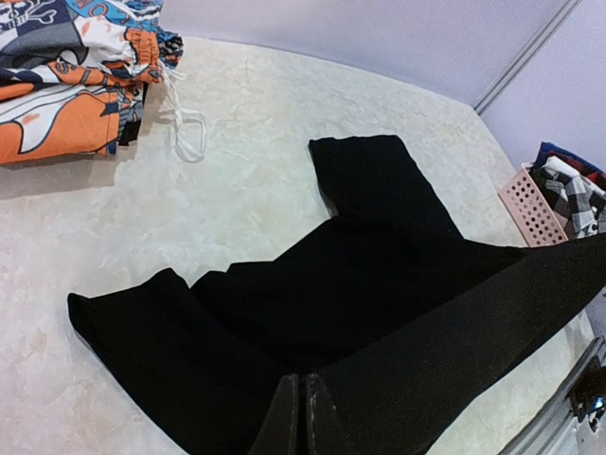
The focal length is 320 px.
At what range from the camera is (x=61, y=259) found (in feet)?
0.733

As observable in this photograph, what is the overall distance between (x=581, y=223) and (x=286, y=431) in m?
0.676

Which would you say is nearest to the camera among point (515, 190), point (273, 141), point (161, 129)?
point (161, 129)

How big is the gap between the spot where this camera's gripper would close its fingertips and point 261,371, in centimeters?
15.7

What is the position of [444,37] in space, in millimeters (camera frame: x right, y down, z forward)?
(328, -421, 602)

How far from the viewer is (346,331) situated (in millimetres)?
285

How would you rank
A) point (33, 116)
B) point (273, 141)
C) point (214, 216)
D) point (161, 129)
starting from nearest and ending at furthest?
point (33, 116) → point (214, 216) → point (161, 129) → point (273, 141)

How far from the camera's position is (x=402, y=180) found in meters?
0.453

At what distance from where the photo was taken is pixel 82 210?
25.3 centimetres

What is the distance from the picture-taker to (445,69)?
690 mm

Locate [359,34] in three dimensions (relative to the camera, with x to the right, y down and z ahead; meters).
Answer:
(0.117, -0.376, 0.564)

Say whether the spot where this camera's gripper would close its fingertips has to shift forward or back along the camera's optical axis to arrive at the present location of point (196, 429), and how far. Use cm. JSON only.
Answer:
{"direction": "forward", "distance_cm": 10.2}

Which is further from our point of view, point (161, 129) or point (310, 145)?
point (310, 145)

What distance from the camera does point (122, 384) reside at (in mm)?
193

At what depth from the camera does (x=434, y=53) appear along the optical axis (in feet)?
2.096

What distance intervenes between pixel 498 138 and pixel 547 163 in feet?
1.112

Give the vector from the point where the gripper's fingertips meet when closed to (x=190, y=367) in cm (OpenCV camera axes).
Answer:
(-8.4, 5.7, 12.6)

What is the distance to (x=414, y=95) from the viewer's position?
2.159 ft

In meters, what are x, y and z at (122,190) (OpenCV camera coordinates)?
(-0.173, -0.032, 0.281)

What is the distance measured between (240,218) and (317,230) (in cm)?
8.3

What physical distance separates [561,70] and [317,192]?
2.602 ft

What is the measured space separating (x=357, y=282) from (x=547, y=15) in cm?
89.2

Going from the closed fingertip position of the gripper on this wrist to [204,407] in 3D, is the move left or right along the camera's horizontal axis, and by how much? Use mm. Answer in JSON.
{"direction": "left", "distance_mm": 71}

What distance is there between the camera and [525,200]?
1.704 feet

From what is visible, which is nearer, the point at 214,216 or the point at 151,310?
the point at 151,310

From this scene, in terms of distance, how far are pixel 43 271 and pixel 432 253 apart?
16.32 inches

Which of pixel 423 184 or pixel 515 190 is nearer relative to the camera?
pixel 423 184
